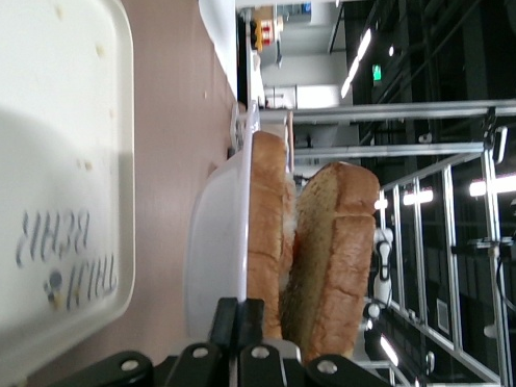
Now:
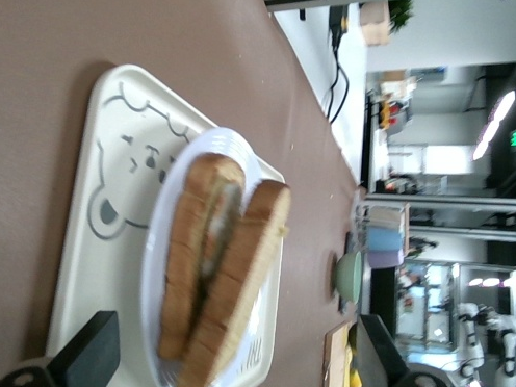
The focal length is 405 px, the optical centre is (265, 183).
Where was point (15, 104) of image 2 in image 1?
out of view
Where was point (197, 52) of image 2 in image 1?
out of view
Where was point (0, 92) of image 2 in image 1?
out of view
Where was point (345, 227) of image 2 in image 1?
[226, 142]
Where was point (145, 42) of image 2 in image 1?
out of view
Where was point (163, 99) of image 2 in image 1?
out of view
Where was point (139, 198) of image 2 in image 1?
out of view
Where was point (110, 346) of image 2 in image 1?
on the gripper
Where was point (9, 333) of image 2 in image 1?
out of view
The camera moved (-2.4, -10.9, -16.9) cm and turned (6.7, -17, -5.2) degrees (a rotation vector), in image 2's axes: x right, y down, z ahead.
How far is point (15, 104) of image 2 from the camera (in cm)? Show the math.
Match in image 1: out of view, so can't triangulate
Depth by eye ≈ 19.4 cm
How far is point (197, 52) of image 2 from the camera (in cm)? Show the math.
Match in image 1: out of view, so can't triangulate
Depth by eye ≈ 35.7 cm
